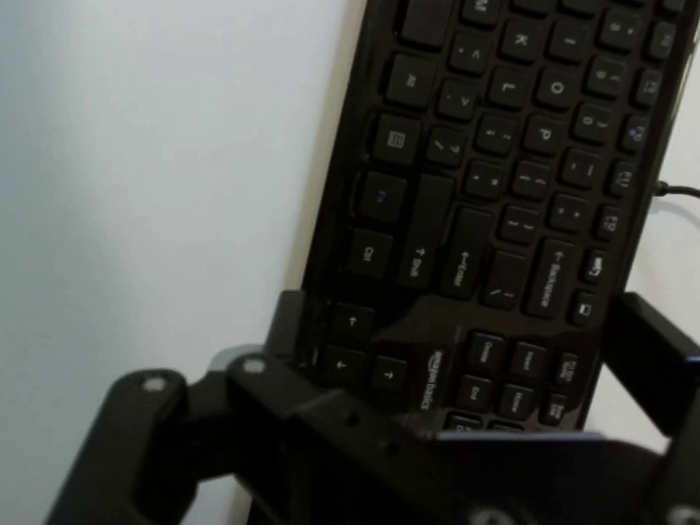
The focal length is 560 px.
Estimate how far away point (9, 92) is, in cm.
21.9
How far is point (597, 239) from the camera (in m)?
0.236
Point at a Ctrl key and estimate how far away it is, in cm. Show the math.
Position in the image: (371, 243)
Opposite edges: (364, 275), (374, 231)
Span in pixels = √((374 − 364)² + (275 − 231)²) = 45 px
Physical span ≈ 1.9 cm
Distance = focal length × physical span / span in pixels = 560 × 1.9 / 45 = 23.6 cm
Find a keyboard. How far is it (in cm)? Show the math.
Position in the image: (520, 72)
Opposite edges: (333, 151), (641, 225)
Span in pixels = √((641 − 333)² + (225 − 151)²) = 317 px
Physical span ≈ 13.4 cm
Distance = focal length × physical span / span in pixels = 560 × 13.4 / 317 = 23.7 cm
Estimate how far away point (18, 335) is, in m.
0.233
